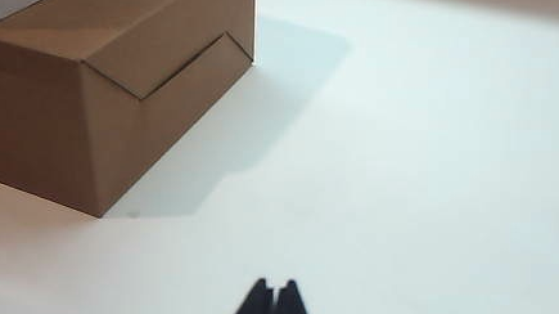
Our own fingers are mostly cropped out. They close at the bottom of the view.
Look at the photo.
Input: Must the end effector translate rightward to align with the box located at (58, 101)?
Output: no
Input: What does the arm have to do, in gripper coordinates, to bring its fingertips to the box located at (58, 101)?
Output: left: 0.118 m; down: 0.067 m; forward: 0.156 m
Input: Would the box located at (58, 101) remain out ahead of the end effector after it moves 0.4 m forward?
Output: no
